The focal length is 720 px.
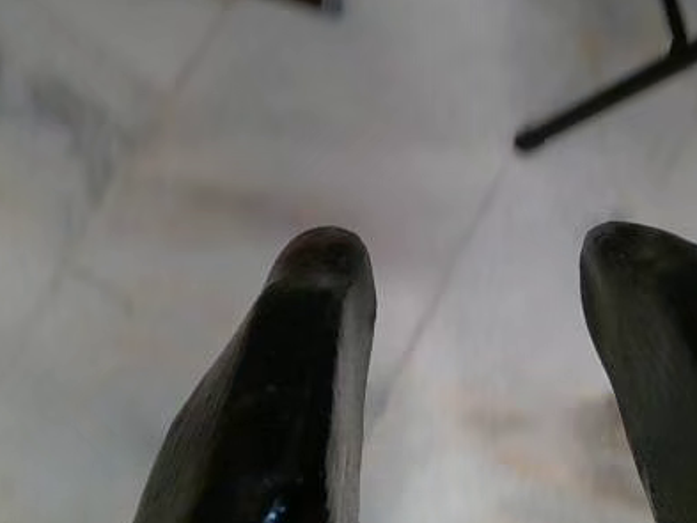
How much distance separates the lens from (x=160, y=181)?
0.70 meters

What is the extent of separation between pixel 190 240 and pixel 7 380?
7.99 inches

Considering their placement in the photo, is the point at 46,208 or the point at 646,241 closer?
the point at 646,241

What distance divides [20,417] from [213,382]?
0.68 meters

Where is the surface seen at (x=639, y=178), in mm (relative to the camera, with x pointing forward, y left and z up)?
(689, -289, 82)

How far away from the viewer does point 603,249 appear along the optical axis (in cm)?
9.2

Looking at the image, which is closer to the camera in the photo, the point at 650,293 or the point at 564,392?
the point at 650,293

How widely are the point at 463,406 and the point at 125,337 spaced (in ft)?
1.04

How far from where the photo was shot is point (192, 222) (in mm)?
696

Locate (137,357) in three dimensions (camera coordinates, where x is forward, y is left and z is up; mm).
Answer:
(679, 192, -87)

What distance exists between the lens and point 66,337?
685mm

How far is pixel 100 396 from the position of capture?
67.5 centimetres

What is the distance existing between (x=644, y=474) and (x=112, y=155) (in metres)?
0.69

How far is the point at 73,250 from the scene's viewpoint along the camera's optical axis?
0.70 m

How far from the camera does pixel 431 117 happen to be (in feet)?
2.35

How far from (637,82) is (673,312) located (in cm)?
54.4

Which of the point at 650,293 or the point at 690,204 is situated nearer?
the point at 650,293

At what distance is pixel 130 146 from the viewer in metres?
0.72

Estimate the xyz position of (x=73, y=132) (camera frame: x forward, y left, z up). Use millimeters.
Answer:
(725, 273, 129)

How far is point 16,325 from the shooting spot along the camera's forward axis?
690mm

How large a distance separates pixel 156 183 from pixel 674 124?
52.5 cm
